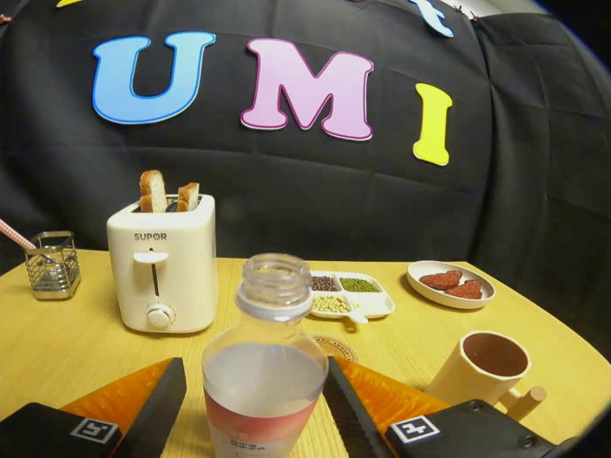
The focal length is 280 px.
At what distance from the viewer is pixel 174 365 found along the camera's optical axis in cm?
11.8

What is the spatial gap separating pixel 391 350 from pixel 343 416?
10.52 inches

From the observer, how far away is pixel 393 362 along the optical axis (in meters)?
0.301

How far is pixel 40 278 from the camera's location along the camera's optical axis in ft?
0.912

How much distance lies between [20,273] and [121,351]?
37.8cm

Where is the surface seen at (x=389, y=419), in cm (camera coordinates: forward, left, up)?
(7.8, -3.4, -7.7)

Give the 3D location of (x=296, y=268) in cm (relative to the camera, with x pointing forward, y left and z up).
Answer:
(10.6, 0.3, -1.7)

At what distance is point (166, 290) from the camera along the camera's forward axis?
0.920ft

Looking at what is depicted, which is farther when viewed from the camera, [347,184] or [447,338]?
[347,184]

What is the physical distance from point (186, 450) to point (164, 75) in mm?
787

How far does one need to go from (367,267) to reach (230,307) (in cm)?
35.3

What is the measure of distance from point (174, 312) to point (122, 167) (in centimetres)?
47.3

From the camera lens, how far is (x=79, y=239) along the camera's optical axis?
0.545 metres

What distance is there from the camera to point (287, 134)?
2.215 feet

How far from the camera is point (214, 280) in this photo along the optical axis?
350 mm

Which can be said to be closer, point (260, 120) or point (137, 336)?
point (137, 336)

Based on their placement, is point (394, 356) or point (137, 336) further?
point (394, 356)

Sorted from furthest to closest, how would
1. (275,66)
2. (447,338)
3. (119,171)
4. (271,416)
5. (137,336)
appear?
(275,66) → (119,171) → (447,338) → (137,336) → (271,416)

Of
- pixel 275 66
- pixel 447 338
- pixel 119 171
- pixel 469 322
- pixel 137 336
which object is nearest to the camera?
pixel 137 336

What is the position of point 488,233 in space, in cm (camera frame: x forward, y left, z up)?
(100.9, -76.6, -0.7)

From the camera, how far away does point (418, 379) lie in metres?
0.268

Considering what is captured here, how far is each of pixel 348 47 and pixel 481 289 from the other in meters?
0.815

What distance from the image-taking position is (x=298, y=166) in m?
0.702
